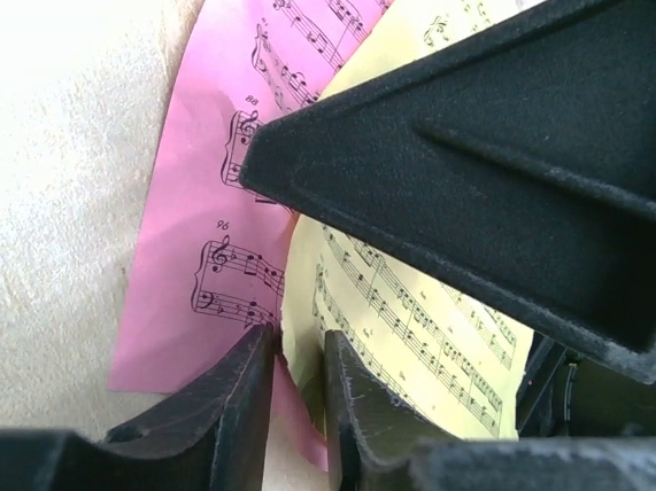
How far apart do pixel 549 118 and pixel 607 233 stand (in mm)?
22

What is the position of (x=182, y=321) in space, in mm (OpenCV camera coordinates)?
(-44, 23, 149)

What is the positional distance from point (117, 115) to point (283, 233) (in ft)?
0.21

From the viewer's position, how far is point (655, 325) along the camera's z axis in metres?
0.08

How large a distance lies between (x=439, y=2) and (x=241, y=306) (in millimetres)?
178

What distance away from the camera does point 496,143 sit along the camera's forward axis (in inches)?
3.45

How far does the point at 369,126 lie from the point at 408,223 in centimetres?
2.0

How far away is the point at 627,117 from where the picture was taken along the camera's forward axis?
0.08 m

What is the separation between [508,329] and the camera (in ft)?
0.89

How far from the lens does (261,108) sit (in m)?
0.17

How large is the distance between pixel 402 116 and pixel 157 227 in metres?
0.09

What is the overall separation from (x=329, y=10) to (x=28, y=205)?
5.28 inches

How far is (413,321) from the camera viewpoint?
21.2 centimetres

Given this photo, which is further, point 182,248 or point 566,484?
point 182,248

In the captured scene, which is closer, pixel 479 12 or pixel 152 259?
pixel 152 259

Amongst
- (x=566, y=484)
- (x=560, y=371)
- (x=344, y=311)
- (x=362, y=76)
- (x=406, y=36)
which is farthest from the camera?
(x=560, y=371)

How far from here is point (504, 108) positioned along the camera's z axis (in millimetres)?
88

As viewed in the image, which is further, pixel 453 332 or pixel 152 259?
pixel 453 332

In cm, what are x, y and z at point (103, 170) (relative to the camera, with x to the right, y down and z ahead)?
(-6.2, -2.1, 13.6)

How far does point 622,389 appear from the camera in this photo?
29.3cm

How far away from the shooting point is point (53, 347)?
0.13 m

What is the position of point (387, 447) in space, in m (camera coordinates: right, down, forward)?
(0.008, 0.027, 0.066)

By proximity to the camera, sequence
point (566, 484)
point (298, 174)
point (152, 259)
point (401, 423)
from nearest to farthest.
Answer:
point (566, 484) < point (401, 423) < point (298, 174) < point (152, 259)
